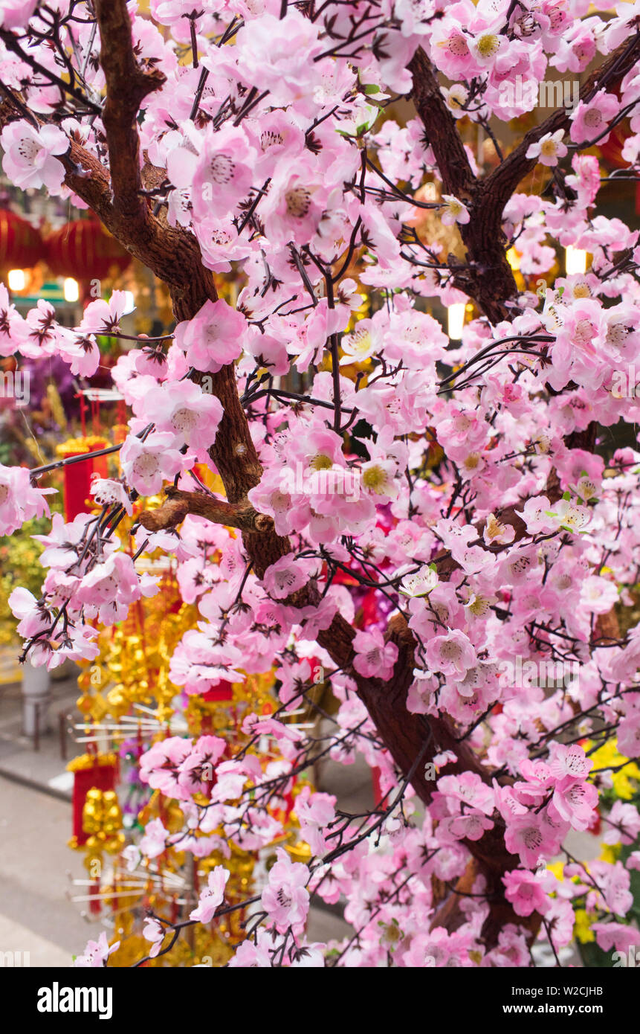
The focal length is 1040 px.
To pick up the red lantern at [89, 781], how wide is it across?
7 centimetres
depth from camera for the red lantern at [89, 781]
162 centimetres
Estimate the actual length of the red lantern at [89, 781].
15 centimetres
